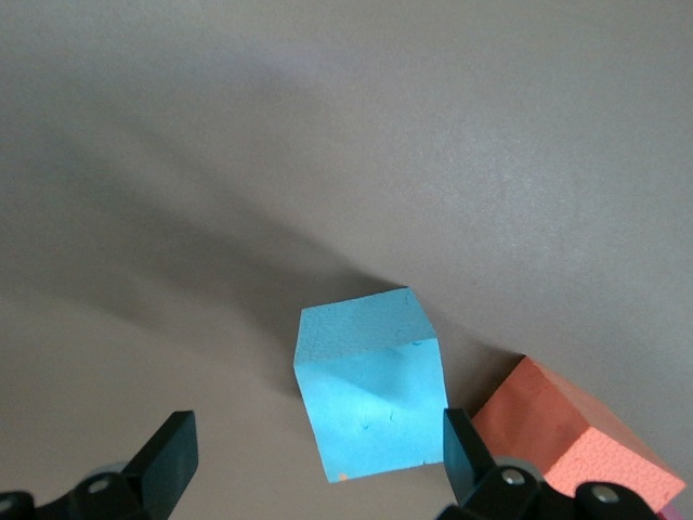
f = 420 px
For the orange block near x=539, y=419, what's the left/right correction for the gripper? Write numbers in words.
Right: ten centimetres
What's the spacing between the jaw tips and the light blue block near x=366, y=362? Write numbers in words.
Three centimetres
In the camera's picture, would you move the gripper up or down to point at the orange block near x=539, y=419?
Down
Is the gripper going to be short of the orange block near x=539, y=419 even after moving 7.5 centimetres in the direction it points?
No
